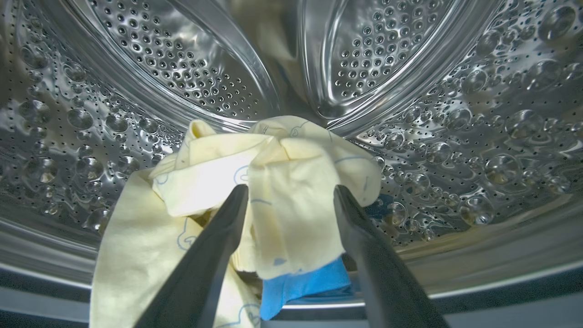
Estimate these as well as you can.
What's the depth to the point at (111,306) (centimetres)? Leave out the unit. 13.7
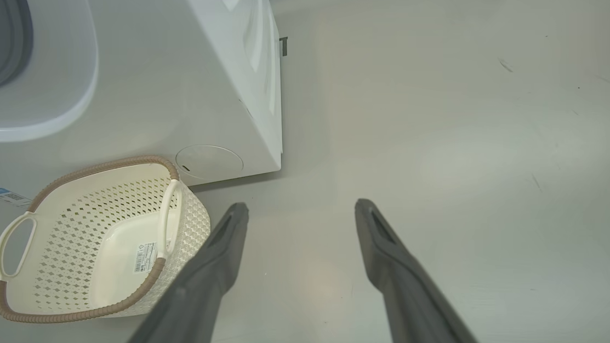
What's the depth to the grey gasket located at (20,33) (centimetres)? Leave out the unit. 25.8
